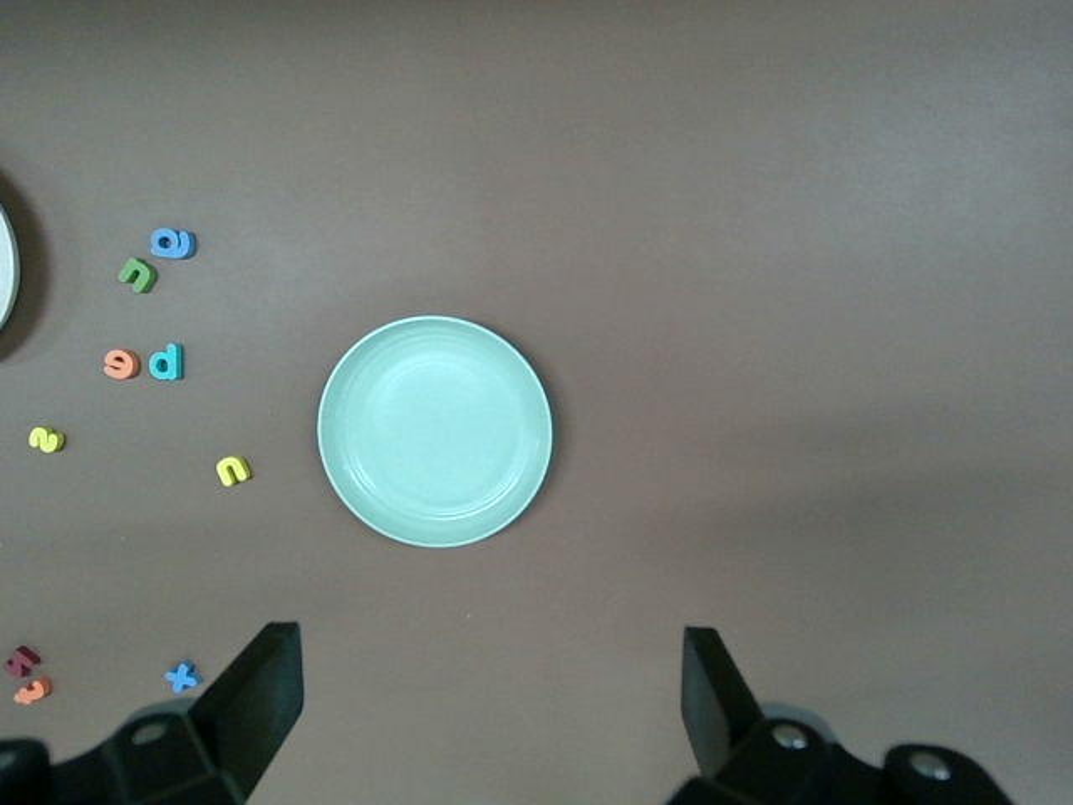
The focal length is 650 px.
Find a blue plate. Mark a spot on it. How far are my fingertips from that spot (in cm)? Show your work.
Where the fingertips would meet: pixel (497, 641), depth: about 16.4 cm
Blue plate: pixel (433, 423), depth: about 56.6 cm
Forward = object depth - fingertip depth = 56.6 - 16.4 = 40.2 cm
Right of the fingertips: about -8.3 cm
Down from the fingertips: about -4.4 cm
Straight-line distance = sqrt(forward^2 + right^2 + down^2) = sqrt(40.2^2 + (-8.3)^2 + (-4.4)^2) = 41.3 cm
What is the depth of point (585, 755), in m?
0.61
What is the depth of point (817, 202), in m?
0.54
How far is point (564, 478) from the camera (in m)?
0.57
